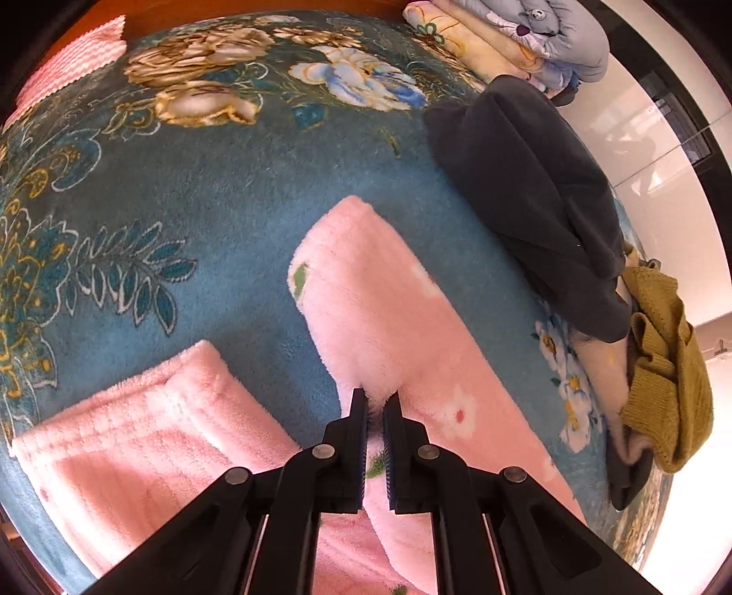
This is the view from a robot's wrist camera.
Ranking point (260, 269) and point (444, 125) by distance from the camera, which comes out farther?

Point (444, 125).

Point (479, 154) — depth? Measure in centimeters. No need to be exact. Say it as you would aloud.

Twenty centimetres.

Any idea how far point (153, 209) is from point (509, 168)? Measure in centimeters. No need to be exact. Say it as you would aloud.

Twenty-seven centimetres.

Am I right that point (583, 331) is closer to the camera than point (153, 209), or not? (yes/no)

No.

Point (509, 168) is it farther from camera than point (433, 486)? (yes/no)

Yes.

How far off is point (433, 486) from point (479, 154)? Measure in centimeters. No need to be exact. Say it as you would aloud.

Twenty-four centimetres.

